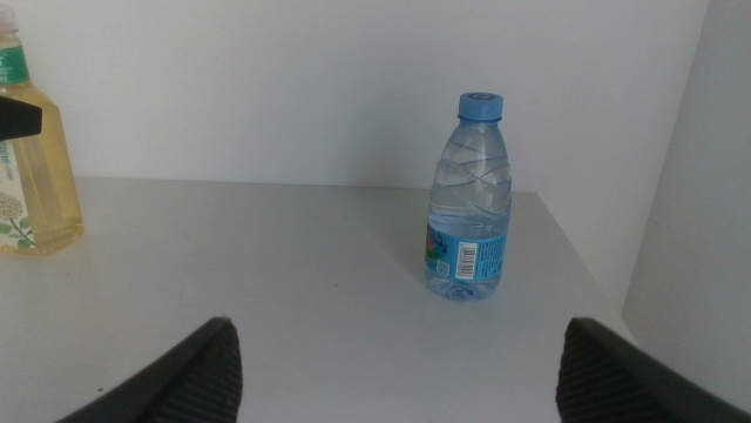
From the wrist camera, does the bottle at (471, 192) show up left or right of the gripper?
Right
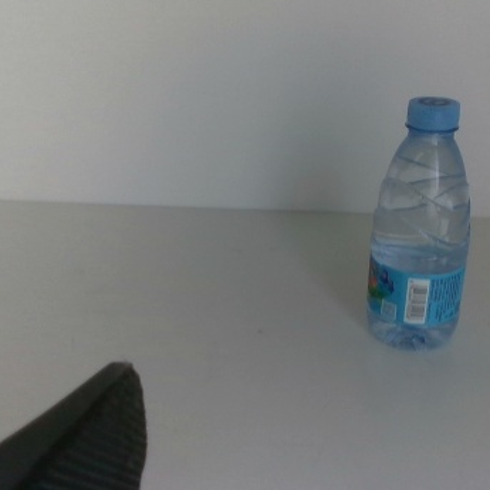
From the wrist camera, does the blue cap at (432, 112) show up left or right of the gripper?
Right
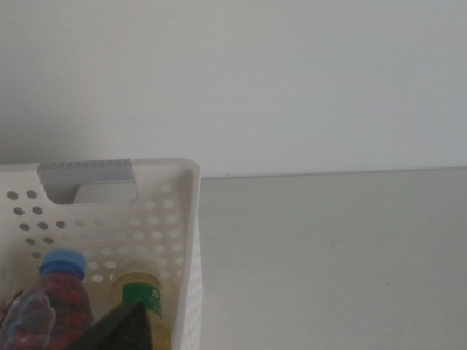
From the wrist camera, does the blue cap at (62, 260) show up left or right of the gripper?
Left
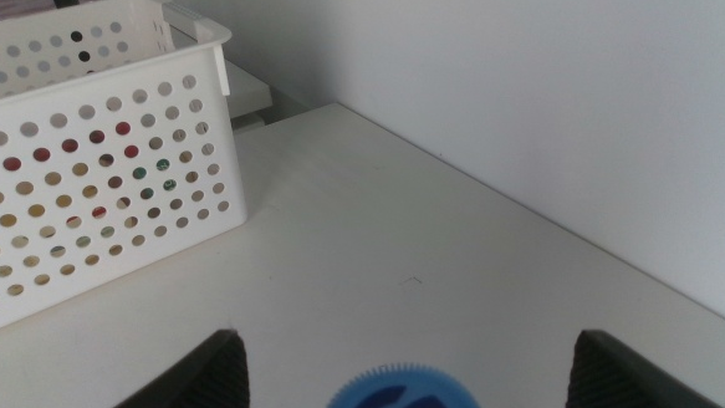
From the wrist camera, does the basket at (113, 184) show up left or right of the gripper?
Left
